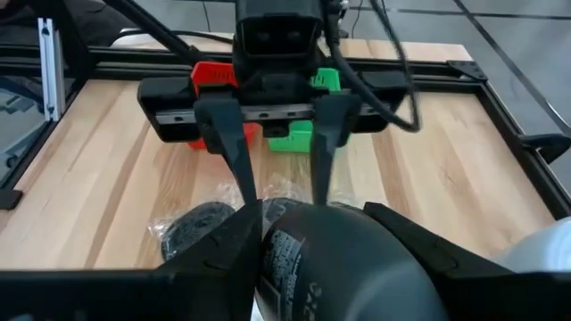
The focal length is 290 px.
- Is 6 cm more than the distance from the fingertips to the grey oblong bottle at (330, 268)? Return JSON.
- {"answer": true}
